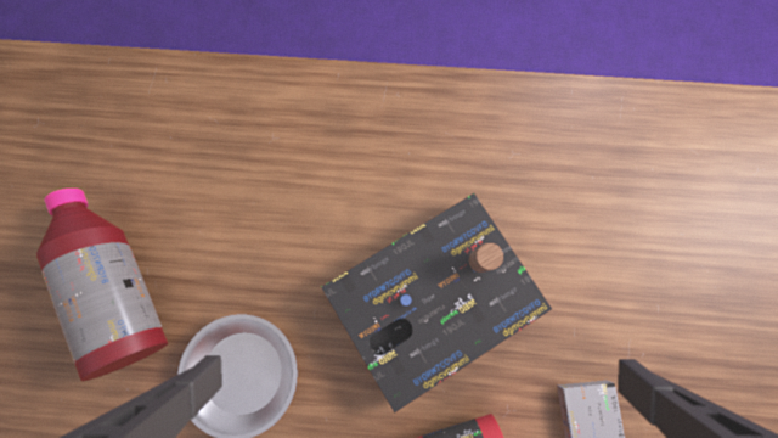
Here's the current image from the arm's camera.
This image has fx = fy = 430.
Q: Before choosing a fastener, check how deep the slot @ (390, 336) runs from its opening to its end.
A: ~1.9 centimetres
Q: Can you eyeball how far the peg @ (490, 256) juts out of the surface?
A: ~3.6 centimetres
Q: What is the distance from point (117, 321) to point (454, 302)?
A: ~27.8 centimetres
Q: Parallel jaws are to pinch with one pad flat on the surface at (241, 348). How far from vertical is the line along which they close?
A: ~0°
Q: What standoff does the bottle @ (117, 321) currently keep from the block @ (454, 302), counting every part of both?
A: ~14.4 centimetres
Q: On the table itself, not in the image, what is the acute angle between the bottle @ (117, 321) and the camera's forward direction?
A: ~25°
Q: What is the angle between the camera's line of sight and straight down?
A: ~11°
